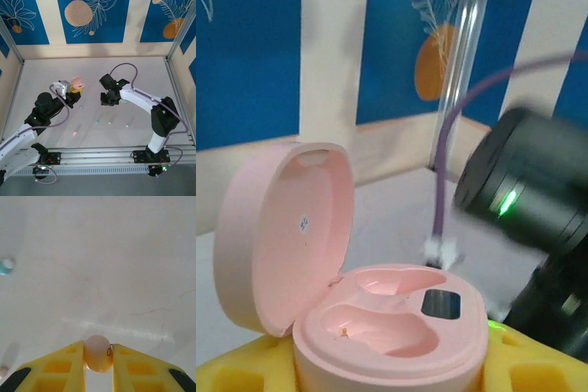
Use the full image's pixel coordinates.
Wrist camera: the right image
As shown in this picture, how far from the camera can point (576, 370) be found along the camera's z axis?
0.214 feet

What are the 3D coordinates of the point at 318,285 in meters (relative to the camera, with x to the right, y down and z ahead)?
(-0.018, 0.023, 0.094)

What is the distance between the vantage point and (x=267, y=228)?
73mm

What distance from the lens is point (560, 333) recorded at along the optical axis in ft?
0.70

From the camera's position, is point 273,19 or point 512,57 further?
point 512,57

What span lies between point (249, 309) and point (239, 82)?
554 mm

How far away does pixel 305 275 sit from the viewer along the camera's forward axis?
0.09 metres

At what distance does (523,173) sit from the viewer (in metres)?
0.18

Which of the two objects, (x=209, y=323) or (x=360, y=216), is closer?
(x=209, y=323)

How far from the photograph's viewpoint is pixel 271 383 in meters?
0.06

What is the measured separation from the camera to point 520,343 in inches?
2.97

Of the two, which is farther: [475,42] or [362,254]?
[475,42]

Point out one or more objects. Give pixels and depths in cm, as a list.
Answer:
- charging case (384, 366): 6.0 cm

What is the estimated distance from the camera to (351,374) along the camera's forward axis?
0.06 m

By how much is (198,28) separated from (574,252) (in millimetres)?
508

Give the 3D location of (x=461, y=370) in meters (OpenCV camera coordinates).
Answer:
(0.012, 0.030, 0.063)

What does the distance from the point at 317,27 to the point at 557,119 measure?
1.672ft

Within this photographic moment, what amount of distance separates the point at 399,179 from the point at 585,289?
654 millimetres
